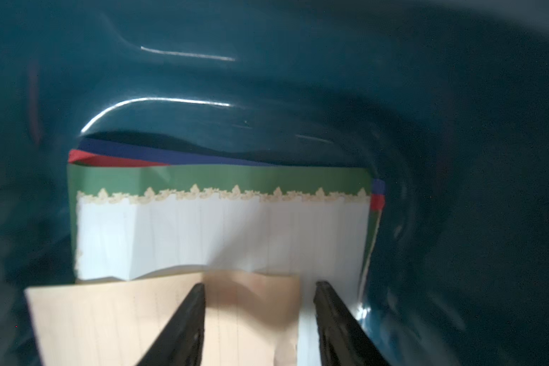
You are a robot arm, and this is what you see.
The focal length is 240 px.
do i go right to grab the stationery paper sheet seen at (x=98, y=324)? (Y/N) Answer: N
